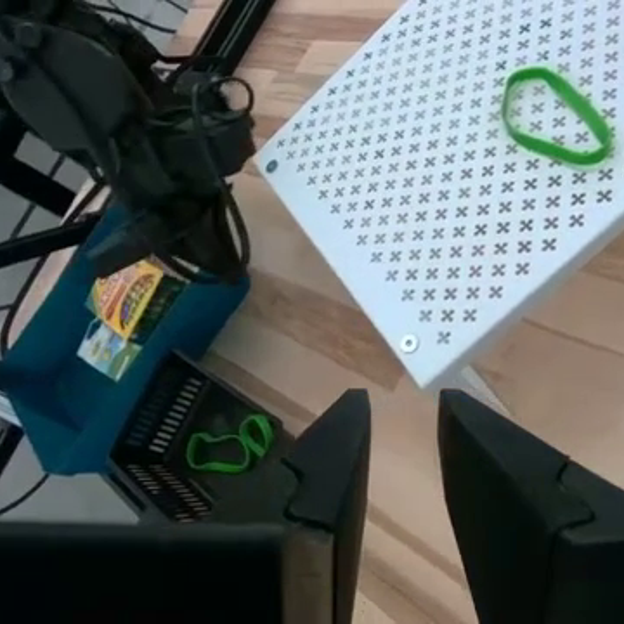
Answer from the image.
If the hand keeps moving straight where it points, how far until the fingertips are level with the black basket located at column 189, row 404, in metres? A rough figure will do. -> 0.35 m
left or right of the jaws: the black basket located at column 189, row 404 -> left
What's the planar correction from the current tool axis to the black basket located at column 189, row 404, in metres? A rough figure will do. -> 0.15 m left and 0.20 m down
